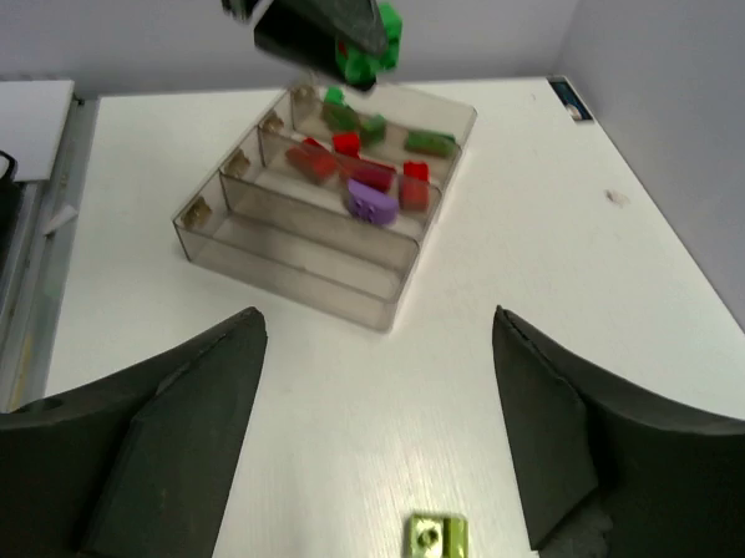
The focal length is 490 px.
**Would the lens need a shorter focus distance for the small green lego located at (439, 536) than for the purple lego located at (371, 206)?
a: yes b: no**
a

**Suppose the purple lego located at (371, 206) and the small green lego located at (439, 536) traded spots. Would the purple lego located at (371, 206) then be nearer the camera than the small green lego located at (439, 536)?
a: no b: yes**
b

